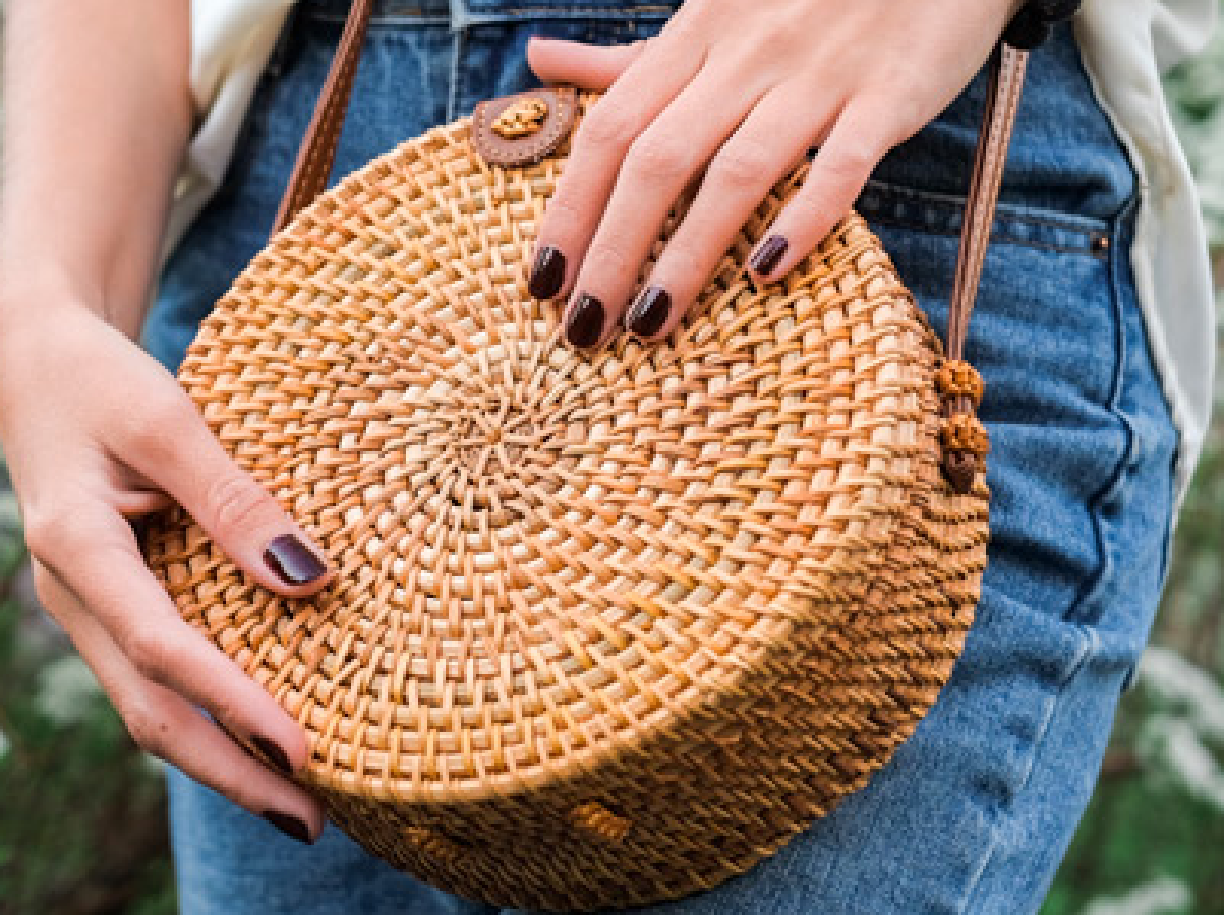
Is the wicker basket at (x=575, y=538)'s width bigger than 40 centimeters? No.
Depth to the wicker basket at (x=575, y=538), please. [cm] 64.2 centimeters.
